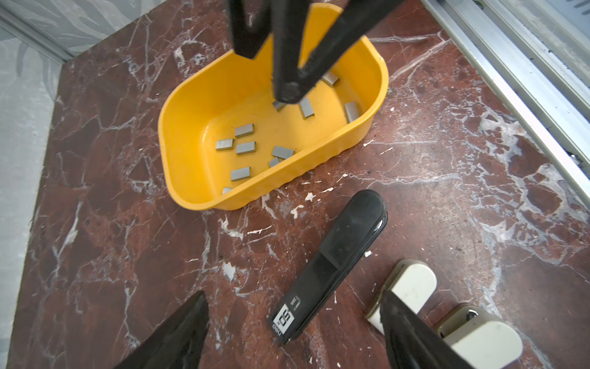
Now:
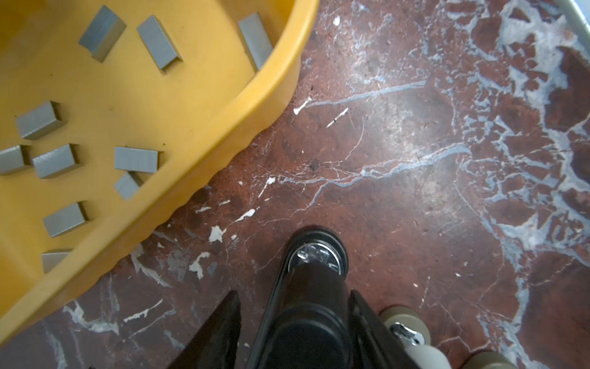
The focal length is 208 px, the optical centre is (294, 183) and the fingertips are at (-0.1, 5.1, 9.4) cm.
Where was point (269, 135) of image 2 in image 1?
[348, 153]
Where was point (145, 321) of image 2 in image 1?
[258, 236]
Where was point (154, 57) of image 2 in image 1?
[303, 112]
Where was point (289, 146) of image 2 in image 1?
[358, 160]
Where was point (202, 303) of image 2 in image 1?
[292, 232]
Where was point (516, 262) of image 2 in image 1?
[491, 248]
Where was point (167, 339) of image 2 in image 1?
[267, 249]
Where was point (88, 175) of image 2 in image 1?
[256, 156]
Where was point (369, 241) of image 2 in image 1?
[396, 216]
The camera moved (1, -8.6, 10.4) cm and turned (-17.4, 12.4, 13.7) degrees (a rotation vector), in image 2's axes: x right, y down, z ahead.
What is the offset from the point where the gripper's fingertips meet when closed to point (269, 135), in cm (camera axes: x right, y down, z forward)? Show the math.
Same point in image 1: (348, 153)
Lens distortion: small
Corrected for the turn = (348, 153) rotated by (17.4, -12.4, -13.7) degrees = (288, 78)
Shift in y = 78 - 135 = -57 px
Pixels from centre = 78 - 183 = -105 px
Depth = (focal length · move down - pixels from centre · move ahead) / shift = (208 · (-8.6) - (-105) · 10.4) / (-57) = (-1788.8 - (-1092)) / (-57) = -696.8 / (-57) = 12.2 cm
Right of the camera = (x - centre x) · depth / focal length = (269 - 294) · 12.2 / 208 = -1.5 cm
Down from the camera = (y - centre y) · depth / focal length = (135 - 183) · 12.2 / 208 = -2.8 cm
Offset = (right, down, depth) - fingertips = (-1.5, -2.8, 12.2) - (-0.1, 5.1, 9.4) = (-1.4, -7.9, 2.8) cm
If I closed now, would that point be between the fingertips? no
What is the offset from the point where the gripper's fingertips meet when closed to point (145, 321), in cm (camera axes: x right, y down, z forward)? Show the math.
Same point in image 1: (258, 236)
Lens distortion: small
Corrected for the turn = (258, 236) rotated by (17.4, -12.4, -13.7) degrees = (218, 186)
Shift in y = 186 - 321 = -135 px
Pixels from centre = 186 - 183 = 3 px
Depth = (focal length · move down - pixels from centre · move ahead) / shift = (208 · (-8.6) - 3 · 10.4) / (-135) = (-1788.8 - 31.2) / (-135) = -1820 / (-135) = 13.5 cm
Right of the camera ≈ -9.7 cm
Down from the camera ≈ 8.4 cm
Offset = (right, down, depth) - fingertips = (-9.7, 8.4, 13.5) - (-0.1, 5.1, 9.4) = (-9.6, 3.3, 4.1) cm
If I closed now, would that point be between the fingertips? no
